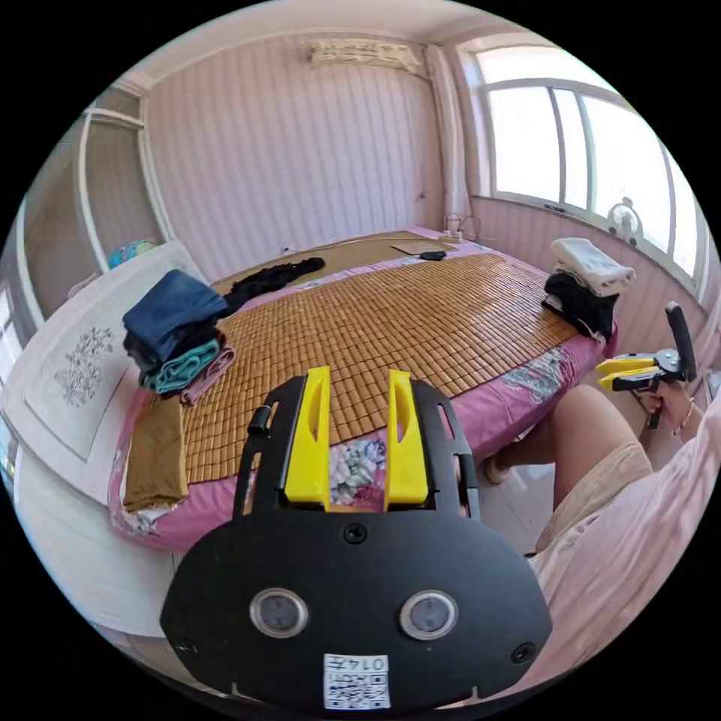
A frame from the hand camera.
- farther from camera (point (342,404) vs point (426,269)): point (426,269)
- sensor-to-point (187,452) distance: 37.5 cm
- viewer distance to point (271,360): 57.6 cm
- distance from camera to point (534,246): 117.2 cm
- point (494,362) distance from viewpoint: 46.4 cm
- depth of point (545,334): 50.9 cm
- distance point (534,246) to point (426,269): 118.1 cm
